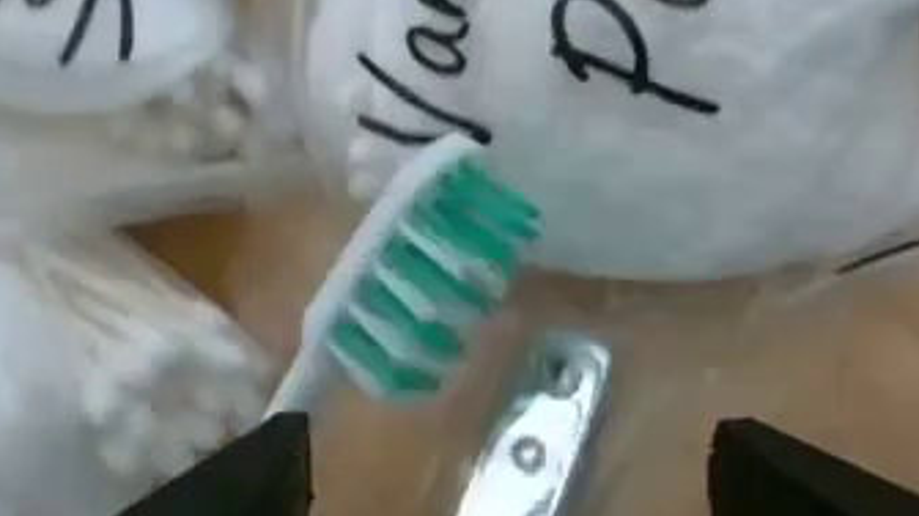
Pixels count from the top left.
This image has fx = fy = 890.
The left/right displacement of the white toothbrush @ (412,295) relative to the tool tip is 1.1 cm left.
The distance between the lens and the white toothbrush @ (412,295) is 9.8 cm.
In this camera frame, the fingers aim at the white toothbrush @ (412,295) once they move up.
